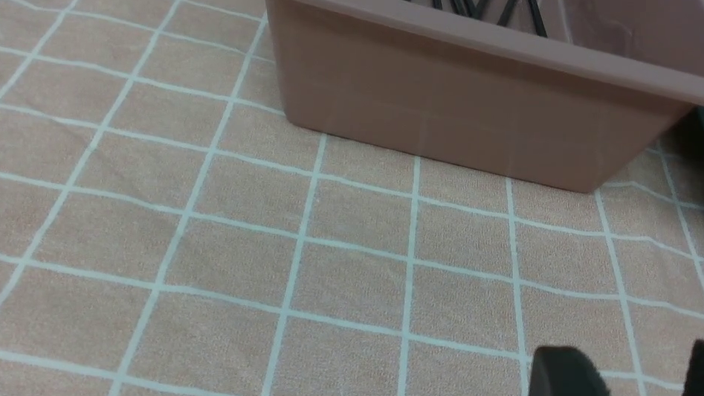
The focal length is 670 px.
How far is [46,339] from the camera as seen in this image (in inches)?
10.64

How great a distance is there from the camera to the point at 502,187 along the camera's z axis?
0.386 metres

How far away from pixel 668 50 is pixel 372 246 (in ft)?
0.647

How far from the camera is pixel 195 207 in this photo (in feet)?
1.093

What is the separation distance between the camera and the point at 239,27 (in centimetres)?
44.3

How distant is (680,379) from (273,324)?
20.0cm

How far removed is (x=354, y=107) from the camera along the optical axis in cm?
35.1

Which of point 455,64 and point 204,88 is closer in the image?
point 455,64

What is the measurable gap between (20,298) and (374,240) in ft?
0.525

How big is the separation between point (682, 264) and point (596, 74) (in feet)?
0.511

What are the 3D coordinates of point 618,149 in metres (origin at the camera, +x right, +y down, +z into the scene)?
(0.137, -0.025, 0.343)

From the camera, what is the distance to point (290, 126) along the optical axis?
1.265 feet

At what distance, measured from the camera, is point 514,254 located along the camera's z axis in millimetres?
354

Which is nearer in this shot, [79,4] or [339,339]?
[339,339]

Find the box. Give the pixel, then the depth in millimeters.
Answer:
(491, 101), 328 millimeters

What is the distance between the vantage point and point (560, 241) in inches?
14.48

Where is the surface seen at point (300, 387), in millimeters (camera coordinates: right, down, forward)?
(-21, 79, 277)

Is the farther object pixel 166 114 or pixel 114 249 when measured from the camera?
pixel 166 114
